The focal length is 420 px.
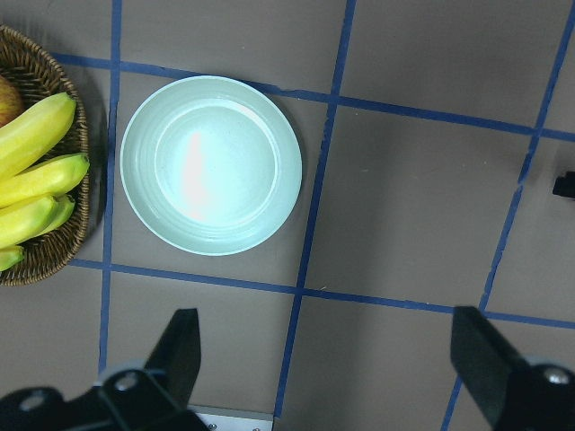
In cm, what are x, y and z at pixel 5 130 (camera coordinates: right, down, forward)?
(-27.0, -7.8, 39.1)

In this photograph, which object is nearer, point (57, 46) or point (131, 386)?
point (131, 386)

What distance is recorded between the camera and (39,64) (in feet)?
1.391

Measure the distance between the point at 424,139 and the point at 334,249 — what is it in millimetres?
165

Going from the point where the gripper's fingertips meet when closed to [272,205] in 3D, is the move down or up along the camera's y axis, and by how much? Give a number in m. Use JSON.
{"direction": "up", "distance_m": 0.049}

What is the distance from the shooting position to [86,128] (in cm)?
42.9

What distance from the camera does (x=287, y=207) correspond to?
0.474 m

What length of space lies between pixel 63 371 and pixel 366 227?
1.429 ft

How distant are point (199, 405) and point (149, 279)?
0.193 m

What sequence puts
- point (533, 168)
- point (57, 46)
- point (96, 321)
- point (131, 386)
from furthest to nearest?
1. point (96, 321)
2. point (533, 168)
3. point (57, 46)
4. point (131, 386)

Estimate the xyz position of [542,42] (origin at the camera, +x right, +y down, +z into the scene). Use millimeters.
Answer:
(269, -186, 454)

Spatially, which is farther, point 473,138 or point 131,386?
point 473,138

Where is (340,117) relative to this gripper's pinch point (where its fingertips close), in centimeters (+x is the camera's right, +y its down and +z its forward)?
(3.9, -14.7, 31.0)

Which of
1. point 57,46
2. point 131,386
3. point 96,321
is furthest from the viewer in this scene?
point 96,321

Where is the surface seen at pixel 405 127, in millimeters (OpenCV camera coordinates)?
(125, -98, 474)

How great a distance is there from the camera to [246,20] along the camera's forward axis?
1.440ft

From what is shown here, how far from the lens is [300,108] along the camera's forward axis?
465mm

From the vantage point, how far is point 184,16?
1.431 ft

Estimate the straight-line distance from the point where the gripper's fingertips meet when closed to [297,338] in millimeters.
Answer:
405

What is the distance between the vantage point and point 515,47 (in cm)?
45.4

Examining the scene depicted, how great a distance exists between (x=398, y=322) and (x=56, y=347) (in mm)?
442

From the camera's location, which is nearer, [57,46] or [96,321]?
[57,46]

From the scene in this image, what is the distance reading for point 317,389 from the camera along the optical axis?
1.863ft

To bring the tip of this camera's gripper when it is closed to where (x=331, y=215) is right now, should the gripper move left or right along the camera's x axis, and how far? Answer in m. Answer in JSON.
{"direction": "right", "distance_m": 0.032}

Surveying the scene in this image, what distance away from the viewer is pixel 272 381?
0.563 m

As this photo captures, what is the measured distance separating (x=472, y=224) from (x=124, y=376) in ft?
1.581

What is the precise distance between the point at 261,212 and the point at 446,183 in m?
0.218
